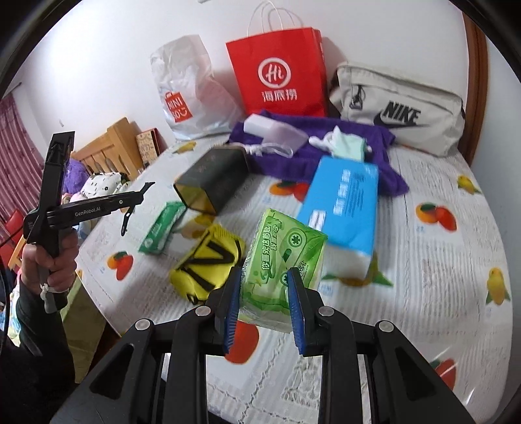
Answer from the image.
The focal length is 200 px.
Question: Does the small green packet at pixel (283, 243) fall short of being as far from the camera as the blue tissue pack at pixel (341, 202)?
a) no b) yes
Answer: b

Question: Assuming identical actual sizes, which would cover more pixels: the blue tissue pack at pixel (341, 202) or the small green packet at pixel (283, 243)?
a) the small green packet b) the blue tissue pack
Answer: a

